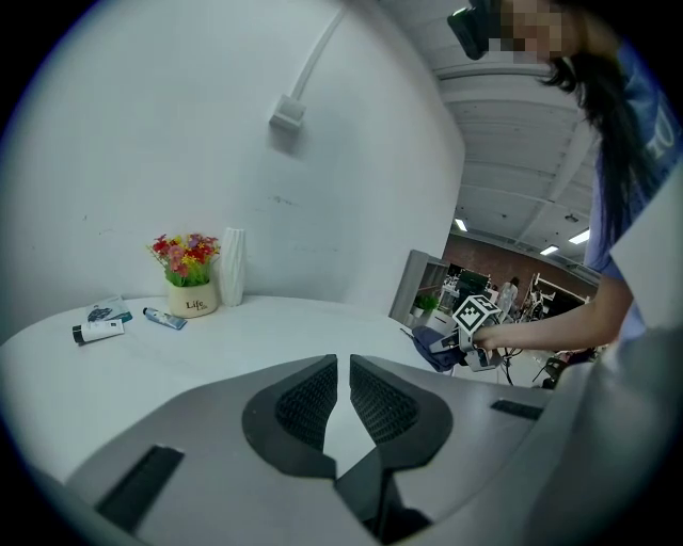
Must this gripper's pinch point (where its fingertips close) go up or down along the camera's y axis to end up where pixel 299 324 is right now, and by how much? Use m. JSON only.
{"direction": "down", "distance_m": 0.080}

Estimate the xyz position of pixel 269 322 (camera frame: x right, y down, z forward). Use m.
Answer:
(-0.190, 0.122, 0.390)

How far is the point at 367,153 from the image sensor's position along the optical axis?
1.958 feet

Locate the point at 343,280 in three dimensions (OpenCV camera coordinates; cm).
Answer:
(0.3, 2.5, 77.0)

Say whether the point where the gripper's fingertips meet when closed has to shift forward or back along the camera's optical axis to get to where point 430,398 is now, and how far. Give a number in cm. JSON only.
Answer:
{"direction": "back", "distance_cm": 5.5}

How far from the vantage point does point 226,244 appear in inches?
13.52

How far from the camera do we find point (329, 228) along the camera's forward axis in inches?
24.30

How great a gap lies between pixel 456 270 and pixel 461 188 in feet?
8.568

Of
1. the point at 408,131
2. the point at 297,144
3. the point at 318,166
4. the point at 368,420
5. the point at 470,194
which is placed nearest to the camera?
the point at 368,420

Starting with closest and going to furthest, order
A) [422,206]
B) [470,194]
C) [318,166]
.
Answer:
[318,166] < [422,206] < [470,194]

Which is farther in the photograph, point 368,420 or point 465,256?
point 465,256

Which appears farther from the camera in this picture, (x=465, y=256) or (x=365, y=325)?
(x=465, y=256)

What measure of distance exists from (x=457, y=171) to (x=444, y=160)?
0.488m

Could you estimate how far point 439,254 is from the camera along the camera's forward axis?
164.0 centimetres

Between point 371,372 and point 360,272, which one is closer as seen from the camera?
point 371,372

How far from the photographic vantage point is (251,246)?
0.452 metres

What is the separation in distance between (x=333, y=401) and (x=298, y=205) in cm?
54.0

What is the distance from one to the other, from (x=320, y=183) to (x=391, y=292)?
88.1 centimetres

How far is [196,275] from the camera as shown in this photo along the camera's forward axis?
0.962ft

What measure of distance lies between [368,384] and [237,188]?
20.36 inches

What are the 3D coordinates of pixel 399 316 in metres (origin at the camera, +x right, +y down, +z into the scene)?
(0.450, 0.319, 1.208)

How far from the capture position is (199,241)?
29.4cm

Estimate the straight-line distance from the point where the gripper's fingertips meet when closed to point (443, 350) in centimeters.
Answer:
37.2

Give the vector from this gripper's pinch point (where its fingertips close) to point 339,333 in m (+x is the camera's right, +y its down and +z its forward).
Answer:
(-0.015, 0.106, 0.320)

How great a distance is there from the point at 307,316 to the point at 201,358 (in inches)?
11.74

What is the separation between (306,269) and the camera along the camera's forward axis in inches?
24.15

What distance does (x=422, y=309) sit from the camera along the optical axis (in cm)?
142.2
